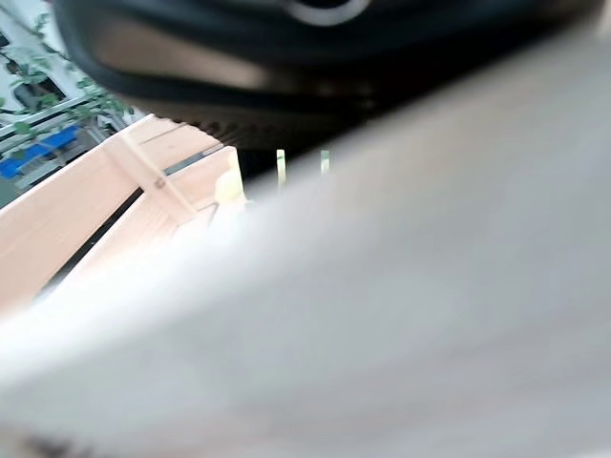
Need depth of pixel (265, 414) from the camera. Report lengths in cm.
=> The distance from the camera to pixel (265, 414) is 7.5 cm.
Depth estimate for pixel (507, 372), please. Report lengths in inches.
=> The camera sees pixel (507, 372) at a depth of 2.9 in.
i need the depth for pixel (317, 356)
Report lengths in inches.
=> The z-distance from the camera to pixel (317, 356) is 2.6 in.
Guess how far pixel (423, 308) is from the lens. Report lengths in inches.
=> The camera sees pixel (423, 308) at a depth of 2.3 in.
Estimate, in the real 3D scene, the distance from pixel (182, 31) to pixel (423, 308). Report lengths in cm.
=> Pixel (423, 308) lies at a distance from pixel (182, 31) of about 6.5 cm.
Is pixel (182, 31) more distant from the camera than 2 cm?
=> Yes.
